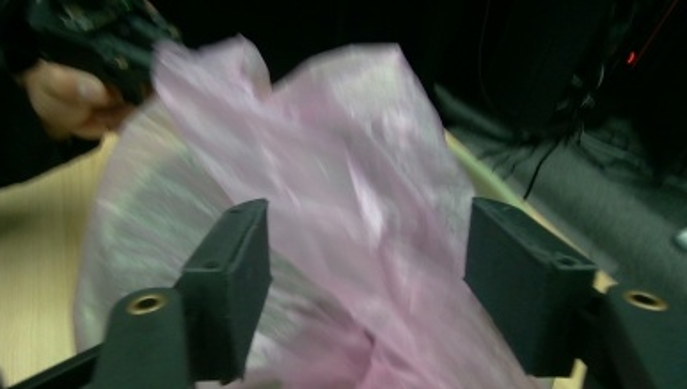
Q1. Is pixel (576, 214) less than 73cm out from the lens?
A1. Nope.

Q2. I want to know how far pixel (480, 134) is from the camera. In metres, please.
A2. 1.715m.

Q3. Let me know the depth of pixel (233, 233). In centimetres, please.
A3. 8.4cm.

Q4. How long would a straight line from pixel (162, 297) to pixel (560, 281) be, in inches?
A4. 2.8in.

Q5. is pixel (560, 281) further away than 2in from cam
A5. Yep.

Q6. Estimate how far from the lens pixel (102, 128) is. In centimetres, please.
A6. 30.2cm.

